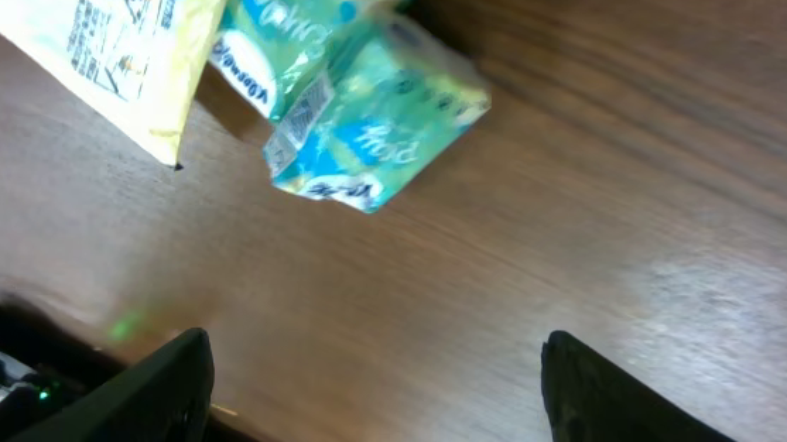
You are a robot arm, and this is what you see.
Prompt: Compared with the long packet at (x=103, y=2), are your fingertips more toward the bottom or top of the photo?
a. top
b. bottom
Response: b.

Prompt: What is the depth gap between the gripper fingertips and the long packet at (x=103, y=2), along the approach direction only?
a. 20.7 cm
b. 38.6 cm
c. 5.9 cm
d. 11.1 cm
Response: d.

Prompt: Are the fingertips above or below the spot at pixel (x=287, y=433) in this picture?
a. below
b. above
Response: b.

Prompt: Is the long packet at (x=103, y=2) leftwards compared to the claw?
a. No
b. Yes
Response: b.

